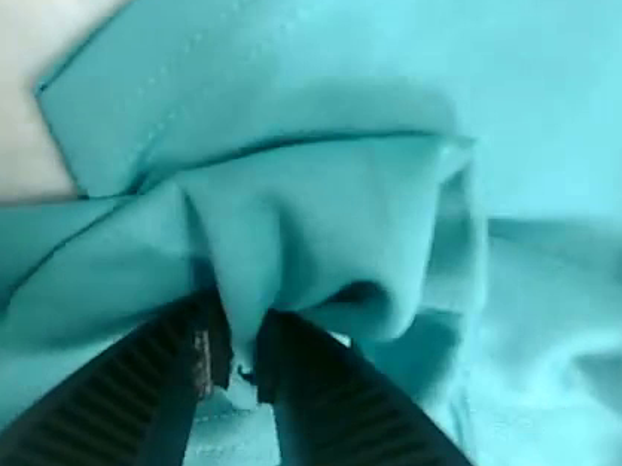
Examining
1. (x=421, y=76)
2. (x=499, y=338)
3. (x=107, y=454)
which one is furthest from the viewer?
(x=499, y=338)

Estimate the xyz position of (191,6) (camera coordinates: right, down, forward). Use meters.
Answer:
(-0.018, -0.034, 0.099)

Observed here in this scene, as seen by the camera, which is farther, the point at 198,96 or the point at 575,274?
the point at 575,274

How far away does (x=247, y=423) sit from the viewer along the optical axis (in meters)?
0.146

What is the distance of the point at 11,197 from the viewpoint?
11.7 centimetres

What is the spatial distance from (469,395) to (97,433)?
0.273 feet

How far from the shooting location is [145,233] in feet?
0.392

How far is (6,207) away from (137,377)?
0.041 meters

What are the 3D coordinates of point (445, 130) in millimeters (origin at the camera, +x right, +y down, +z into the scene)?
(23, -18, 116)

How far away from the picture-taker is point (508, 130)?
0.380 ft

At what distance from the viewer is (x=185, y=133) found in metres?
0.111

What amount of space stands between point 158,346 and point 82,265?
0.93 inches

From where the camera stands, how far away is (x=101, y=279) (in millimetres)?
125

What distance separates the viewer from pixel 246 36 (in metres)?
0.102

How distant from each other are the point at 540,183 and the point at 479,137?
1.5 centimetres

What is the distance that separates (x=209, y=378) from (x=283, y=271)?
0.025m

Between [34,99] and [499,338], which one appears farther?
[499,338]

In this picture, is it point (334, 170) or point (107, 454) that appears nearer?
point (107, 454)

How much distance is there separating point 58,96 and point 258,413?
0.078m

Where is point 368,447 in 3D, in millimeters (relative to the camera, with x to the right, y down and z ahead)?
(8, 29, 93)

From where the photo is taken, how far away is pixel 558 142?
0.117 meters

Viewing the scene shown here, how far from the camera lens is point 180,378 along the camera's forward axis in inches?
4.28

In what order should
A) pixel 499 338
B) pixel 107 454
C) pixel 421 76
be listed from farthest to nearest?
1. pixel 499 338
2. pixel 421 76
3. pixel 107 454
